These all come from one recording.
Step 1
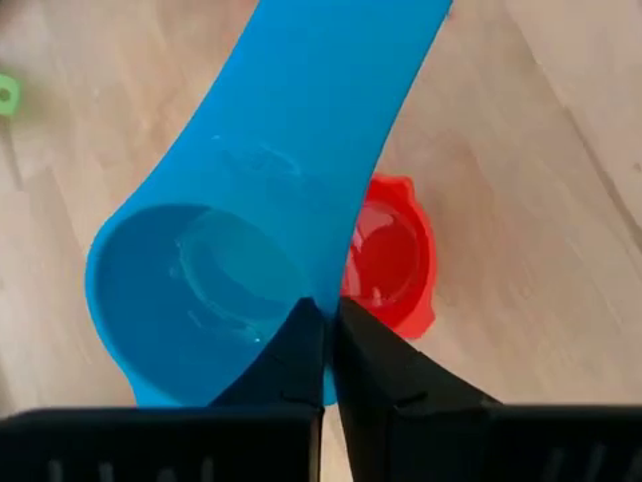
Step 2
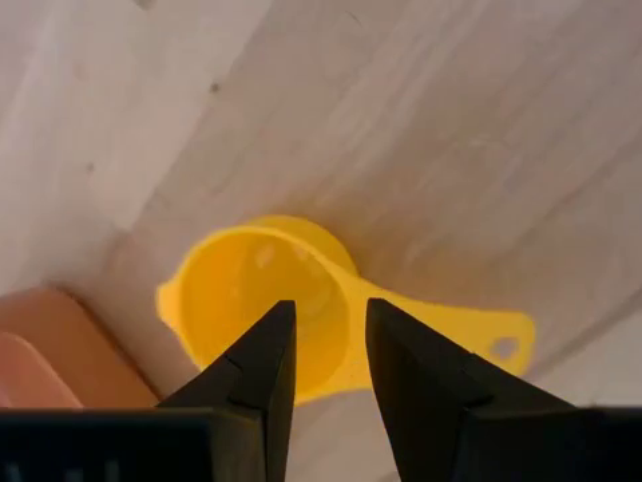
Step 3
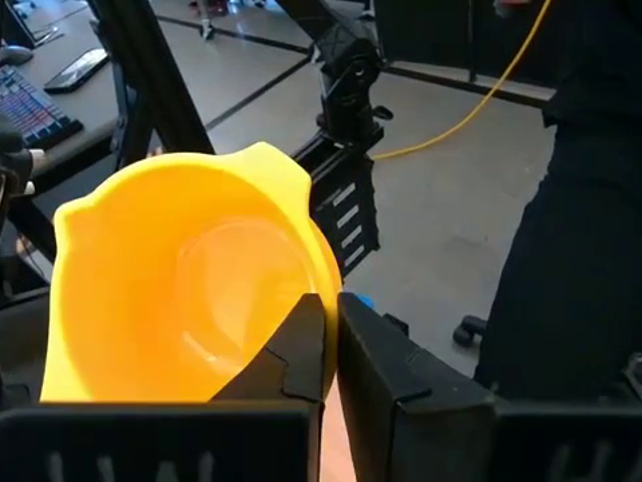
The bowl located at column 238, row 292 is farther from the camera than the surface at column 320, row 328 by 5.7 centimeters.
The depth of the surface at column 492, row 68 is 203.0 centimeters.
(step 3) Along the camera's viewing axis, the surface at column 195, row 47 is 302.6 centimeters out.
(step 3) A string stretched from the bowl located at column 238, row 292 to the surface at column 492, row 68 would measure 220.3 centimeters.
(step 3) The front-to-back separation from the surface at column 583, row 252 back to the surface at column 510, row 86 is 142.5 centimeters.
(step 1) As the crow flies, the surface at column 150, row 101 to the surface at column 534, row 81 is 24.3 centimeters.
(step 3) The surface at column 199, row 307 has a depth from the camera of 14.4 centimeters.
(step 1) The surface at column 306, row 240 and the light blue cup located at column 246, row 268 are 3.2 centimeters apart.
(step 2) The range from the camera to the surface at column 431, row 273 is 19.1 centimeters.
